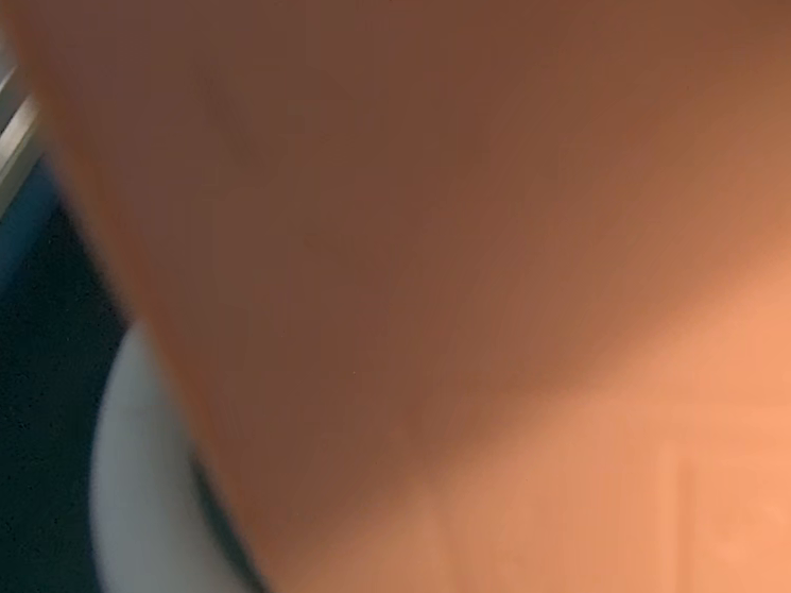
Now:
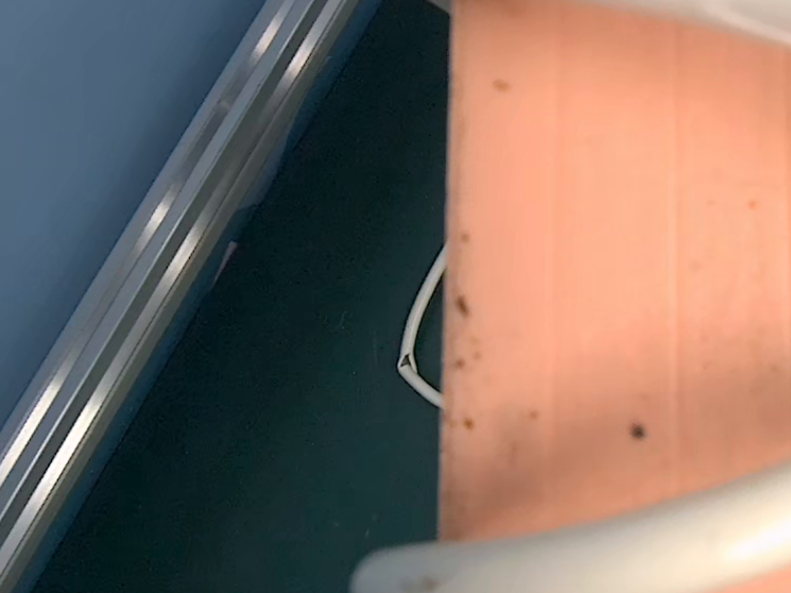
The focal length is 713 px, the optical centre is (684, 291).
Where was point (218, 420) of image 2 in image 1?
[105, 310]
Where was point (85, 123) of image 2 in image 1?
out of view
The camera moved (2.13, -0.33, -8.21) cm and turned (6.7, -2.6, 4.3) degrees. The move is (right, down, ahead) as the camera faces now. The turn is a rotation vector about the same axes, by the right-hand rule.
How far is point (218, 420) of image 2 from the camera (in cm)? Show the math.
In image 1: (105, 310)
Lens distortion: small, but non-square pixels can throw off triangulation
Depth ≈ 44.8 cm
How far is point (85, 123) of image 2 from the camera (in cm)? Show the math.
In image 1: out of view, so can't triangulate
Depth ≈ 38.9 cm
